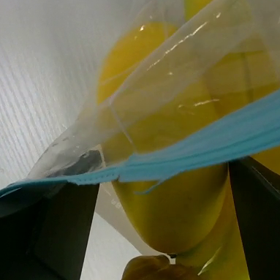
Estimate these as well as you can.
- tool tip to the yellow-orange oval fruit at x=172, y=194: 2.4 centimeters
